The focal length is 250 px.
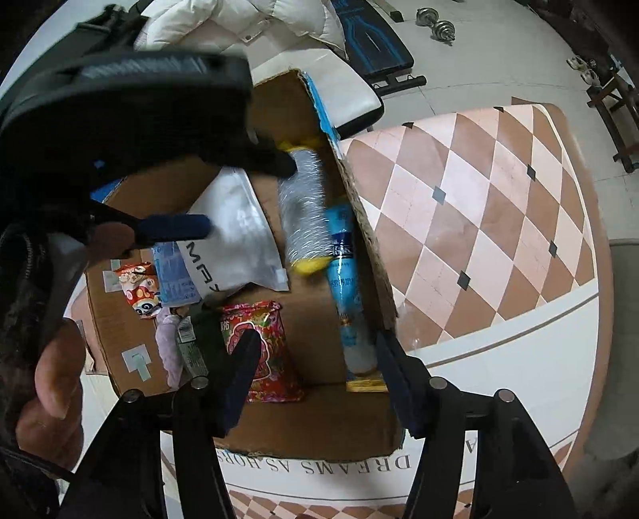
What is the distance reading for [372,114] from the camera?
504 millimetres

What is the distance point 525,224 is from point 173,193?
36.7cm

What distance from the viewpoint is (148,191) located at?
0.654 feet

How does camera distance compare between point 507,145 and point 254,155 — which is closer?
point 254,155

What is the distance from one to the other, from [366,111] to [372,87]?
7.7cm

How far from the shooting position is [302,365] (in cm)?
24.2

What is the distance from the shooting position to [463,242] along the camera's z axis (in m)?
0.199

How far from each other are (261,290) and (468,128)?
10.80 inches

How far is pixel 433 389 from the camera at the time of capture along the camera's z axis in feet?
0.233

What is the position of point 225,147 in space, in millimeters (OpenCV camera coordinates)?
(-34, -46, 79)

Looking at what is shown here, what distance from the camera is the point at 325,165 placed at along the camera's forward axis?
0.651 feet

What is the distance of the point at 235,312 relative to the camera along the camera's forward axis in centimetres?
23.9

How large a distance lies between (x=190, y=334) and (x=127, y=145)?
8.28 inches

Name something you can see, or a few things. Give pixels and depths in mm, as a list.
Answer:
- long blue-white pack (350, 296): 195 mm
- blue pack (174, 276): 236 mm
- open cardboard box (320, 423): 168 mm
- checkered table (479, 208): 191 mm
- orange cartoon bag (138, 288): 249 mm
- red snack bag (272, 351): 219 mm

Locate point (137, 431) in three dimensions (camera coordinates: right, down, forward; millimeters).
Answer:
(-57, 51, 49)

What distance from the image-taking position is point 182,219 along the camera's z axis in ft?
0.509

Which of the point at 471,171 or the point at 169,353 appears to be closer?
the point at 471,171
